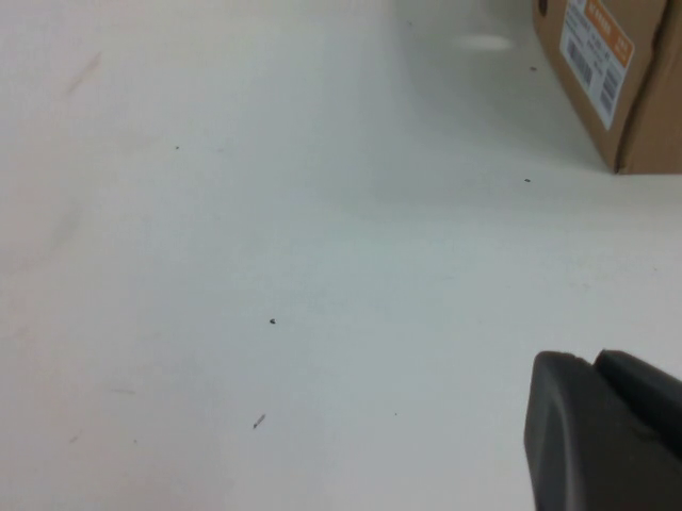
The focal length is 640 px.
1. How much farther from the viewer is the point at (258,245) than the point at (496,480)?
3.8 inches
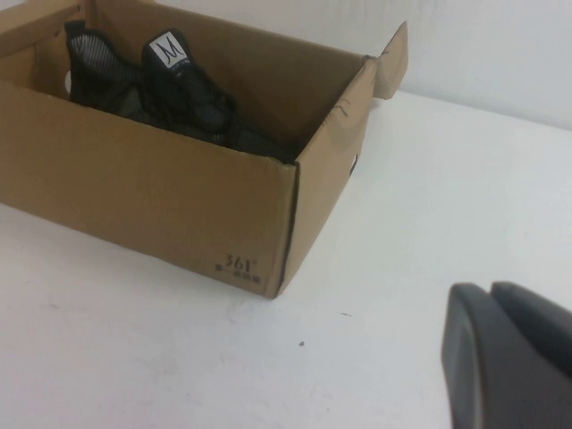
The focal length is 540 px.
2. How much farther from the viewer is the point at (475,29) than the point at (40,87)?
5.2 inches
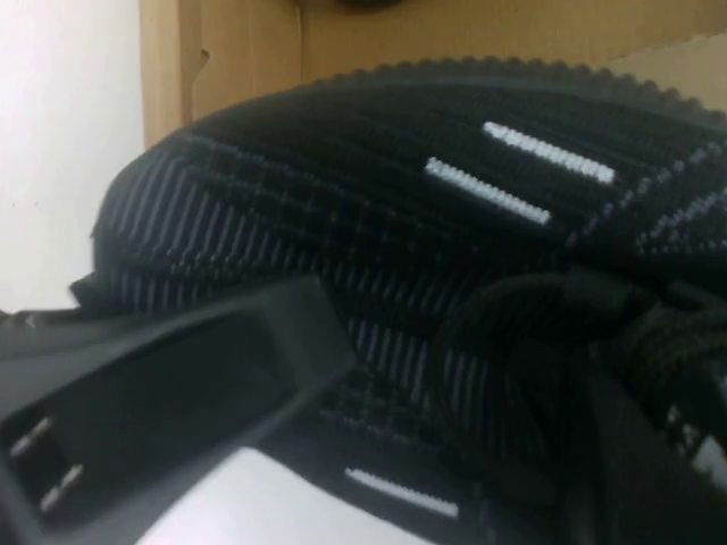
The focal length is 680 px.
3. How much farther from the viewer is the point at (215,45) than the point at (197,418)?
7.7 inches
